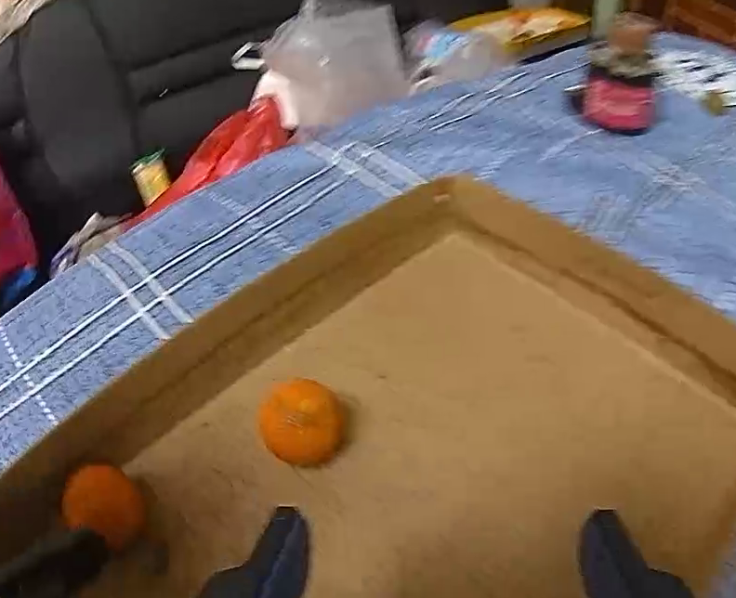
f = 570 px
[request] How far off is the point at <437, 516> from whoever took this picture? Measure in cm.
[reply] ~19.4cm
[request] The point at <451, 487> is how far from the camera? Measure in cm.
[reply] ~20.3cm
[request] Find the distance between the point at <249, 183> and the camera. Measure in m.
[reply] ~0.358m
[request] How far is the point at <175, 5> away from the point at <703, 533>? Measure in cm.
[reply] ~110.2cm
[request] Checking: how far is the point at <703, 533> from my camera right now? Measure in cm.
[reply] ~17.2cm
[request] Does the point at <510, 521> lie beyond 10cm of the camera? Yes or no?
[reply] yes
